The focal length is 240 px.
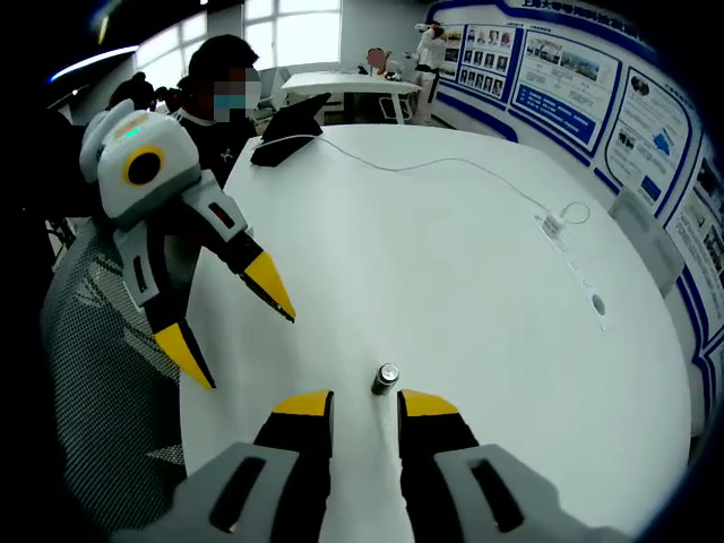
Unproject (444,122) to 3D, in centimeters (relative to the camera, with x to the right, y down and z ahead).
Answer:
(121.4, -242.7, 299.4)

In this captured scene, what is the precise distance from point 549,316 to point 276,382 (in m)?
0.331

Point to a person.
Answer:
(221,80)

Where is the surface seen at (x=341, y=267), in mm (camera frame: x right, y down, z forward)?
(-28, -13, 274)

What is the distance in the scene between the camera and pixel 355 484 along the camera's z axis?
0.140m

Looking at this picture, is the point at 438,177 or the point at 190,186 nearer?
the point at 190,186

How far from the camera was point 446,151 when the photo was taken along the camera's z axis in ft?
1.700

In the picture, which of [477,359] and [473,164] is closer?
[477,359]

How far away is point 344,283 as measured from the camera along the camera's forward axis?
10.25 inches

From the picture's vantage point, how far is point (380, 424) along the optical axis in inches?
6.88

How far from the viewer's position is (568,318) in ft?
0.801

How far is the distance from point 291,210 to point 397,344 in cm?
24.4

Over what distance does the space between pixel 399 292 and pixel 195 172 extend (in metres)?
0.224

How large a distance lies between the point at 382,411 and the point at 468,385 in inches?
3.37

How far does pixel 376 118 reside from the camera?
207.5 centimetres

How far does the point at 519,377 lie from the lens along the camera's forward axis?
0.655ft

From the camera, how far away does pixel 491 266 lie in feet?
0.949
